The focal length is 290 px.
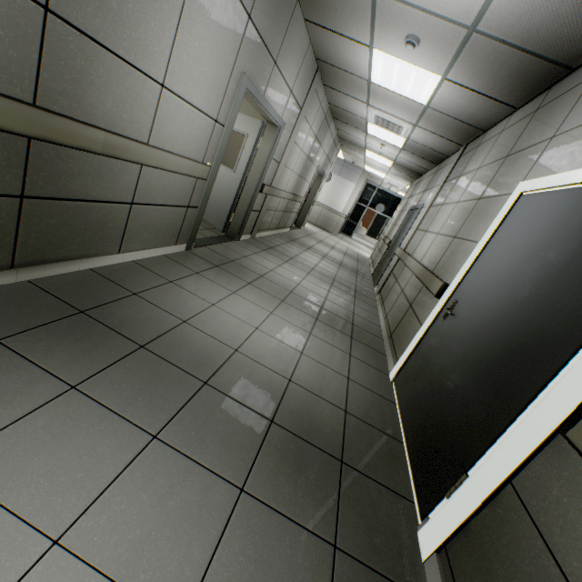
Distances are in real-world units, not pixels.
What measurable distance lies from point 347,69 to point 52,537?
19.6 ft

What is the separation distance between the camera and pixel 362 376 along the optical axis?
2.91m

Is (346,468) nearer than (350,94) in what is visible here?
Yes

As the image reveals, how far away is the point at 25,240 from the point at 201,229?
3.33 m

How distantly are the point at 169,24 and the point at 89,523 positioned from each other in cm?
302

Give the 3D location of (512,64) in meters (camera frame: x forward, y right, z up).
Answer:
(2.90, 2.21, 2.26)

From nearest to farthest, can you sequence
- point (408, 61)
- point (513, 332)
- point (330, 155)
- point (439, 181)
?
point (513, 332) → point (408, 61) → point (439, 181) → point (330, 155)

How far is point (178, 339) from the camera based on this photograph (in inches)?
86.6

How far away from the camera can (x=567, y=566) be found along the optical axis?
0.93 m

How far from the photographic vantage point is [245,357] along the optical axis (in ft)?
7.75

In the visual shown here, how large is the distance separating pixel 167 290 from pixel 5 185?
4.39 feet

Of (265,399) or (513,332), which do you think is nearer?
(513,332)

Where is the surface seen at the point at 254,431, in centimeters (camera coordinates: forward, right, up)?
(174, -22, -84)

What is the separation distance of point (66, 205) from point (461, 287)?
3.24m

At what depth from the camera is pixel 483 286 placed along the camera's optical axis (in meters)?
2.27

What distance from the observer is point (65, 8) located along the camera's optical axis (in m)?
1.55

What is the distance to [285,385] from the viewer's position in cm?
227

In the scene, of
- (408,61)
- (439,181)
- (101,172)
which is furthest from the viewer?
(439,181)

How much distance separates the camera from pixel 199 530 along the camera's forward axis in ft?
3.88

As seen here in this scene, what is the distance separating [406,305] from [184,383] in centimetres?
316

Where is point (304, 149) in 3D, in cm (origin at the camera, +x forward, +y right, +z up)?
(676, 31, 328)

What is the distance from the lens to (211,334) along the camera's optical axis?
245cm

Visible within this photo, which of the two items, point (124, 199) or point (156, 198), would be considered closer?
point (124, 199)
